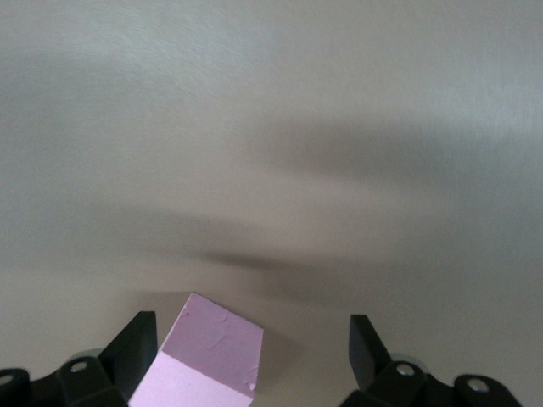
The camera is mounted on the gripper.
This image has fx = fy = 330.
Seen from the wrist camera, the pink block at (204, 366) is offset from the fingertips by 0.03 metres left.
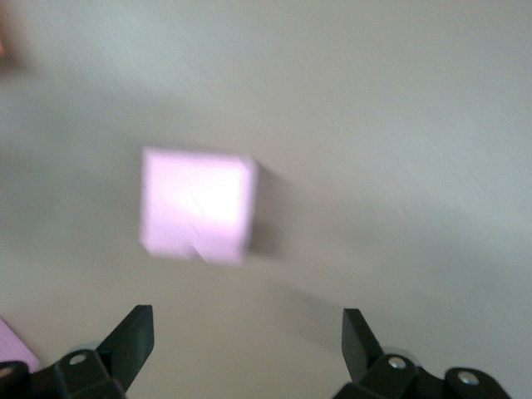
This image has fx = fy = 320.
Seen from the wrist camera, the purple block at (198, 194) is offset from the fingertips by 0.03 metres left.
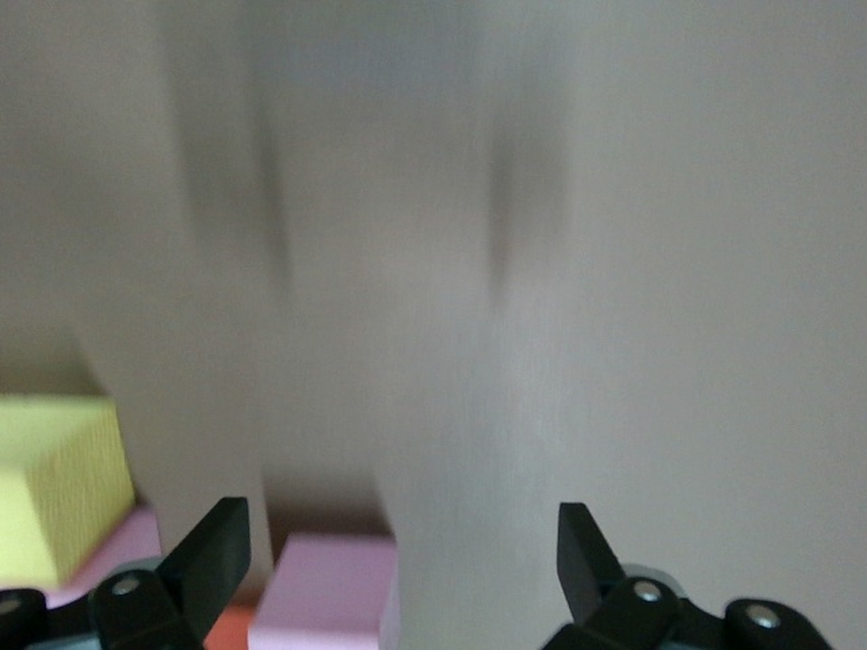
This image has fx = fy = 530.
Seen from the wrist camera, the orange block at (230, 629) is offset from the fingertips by 0.11 metres left.
